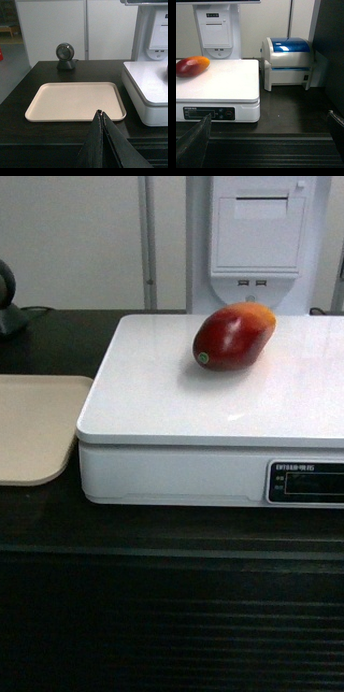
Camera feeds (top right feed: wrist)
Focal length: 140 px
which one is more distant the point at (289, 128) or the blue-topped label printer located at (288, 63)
the blue-topped label printer located at (288, 63)

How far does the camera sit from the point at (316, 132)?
about 14.7 inches

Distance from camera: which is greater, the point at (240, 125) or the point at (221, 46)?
the point at (221, 46)

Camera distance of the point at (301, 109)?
about 18.0 inches

